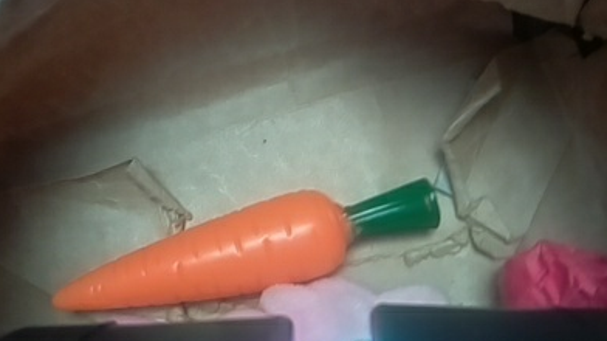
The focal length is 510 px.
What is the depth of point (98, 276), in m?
0.187
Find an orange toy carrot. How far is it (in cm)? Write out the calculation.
Position in the image: (291, 237)
Endpoints: (55, 298), (435, 203)
Span in pixels = √((435 - 55)² + (298 - 203)²) = 392 px
Actual span ≈ 15.0 cm
Depth = focal length × actual span / span in pixels = 510 × 15.0 / 392 = 19.5 cm
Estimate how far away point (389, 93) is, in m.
0.224
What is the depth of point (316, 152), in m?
0.218
